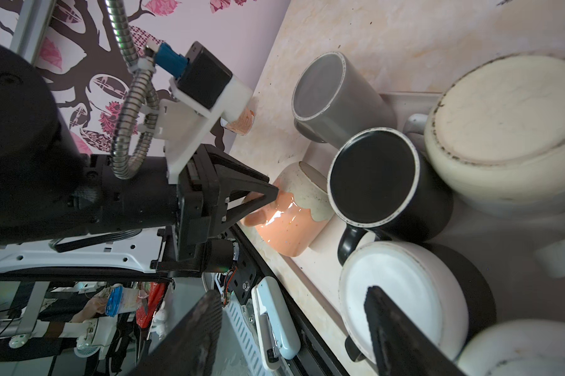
For an arm entering from the left edge of the camera's view, which of the white mug @ (401, 293) or the inverted cream mug @ (512, 107) is first in line?
Answer: The white mug
On which side of the white mug @ (401, 293), right or left as the camera sees it, should a brace go so it doesn't tip when the gripper pushes it sideways?
Answer: Right
Were the inverted cream mug @ (512, 107) moved across to the gripper's other side, would it appear right of the gripper in the image?
Answer: No
To crop the inverted cream mug @ (512, 107) out of the photo while keeping the white mug @ (401, 293), which edge should you trim from: top or bottom?
Answer: Top
